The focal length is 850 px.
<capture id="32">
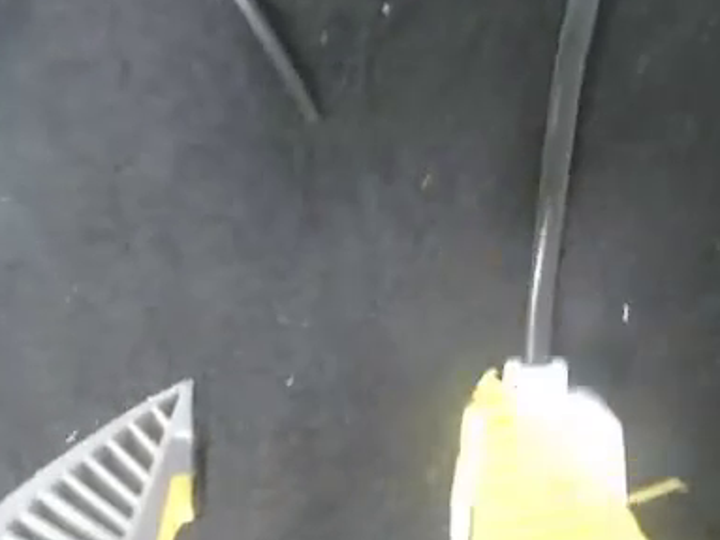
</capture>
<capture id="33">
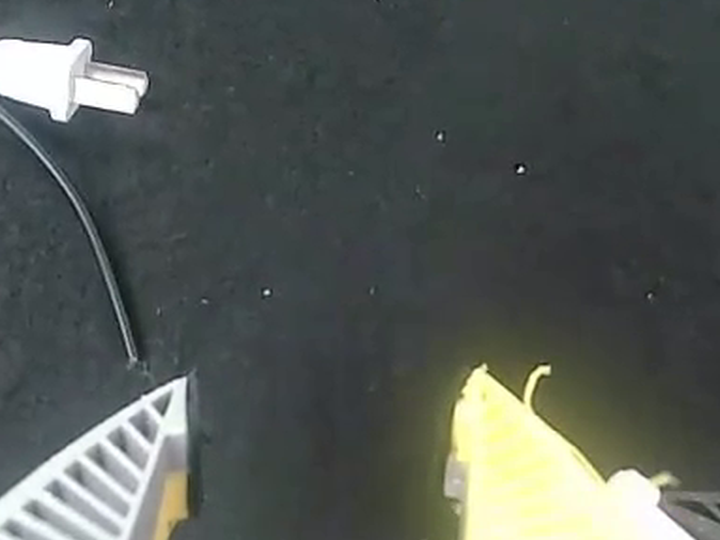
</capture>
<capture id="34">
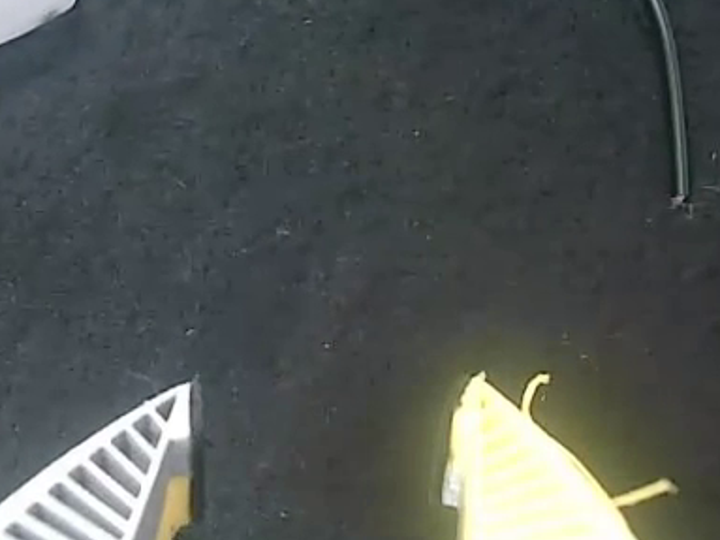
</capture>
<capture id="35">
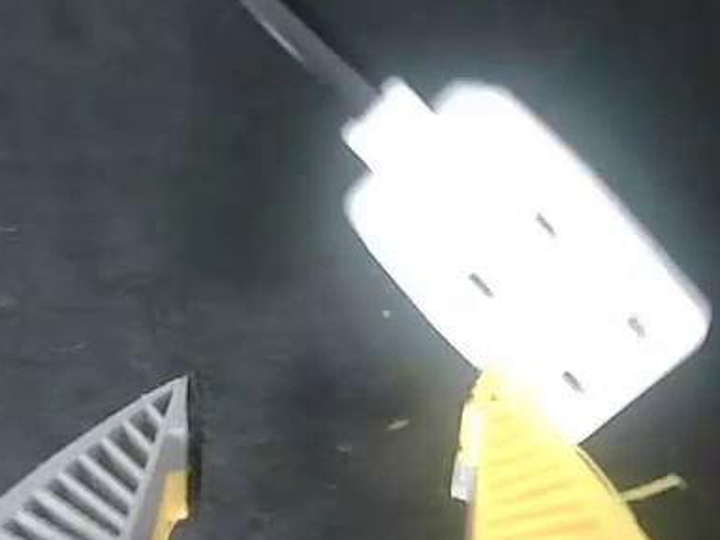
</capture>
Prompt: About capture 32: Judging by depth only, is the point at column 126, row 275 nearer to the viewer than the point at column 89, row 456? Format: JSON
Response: {"answer": false}

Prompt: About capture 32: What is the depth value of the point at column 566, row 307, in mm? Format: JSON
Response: {"answer_mm": 164}

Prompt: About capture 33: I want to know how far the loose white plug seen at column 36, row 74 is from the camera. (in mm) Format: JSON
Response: {"answer_mm": 194}

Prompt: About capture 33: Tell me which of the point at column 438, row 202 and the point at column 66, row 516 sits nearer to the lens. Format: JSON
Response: {"answer": "point at column 66, row 516"}

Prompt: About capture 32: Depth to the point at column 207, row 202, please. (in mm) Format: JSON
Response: {"answer_mm": 151}

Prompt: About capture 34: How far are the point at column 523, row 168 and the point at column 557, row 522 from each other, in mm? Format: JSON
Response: {"answer_mm": 98}

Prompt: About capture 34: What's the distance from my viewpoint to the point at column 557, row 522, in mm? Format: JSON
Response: {"answer_mm": 104}

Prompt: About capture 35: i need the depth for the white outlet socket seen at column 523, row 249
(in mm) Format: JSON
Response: {"answer_mm": 149}

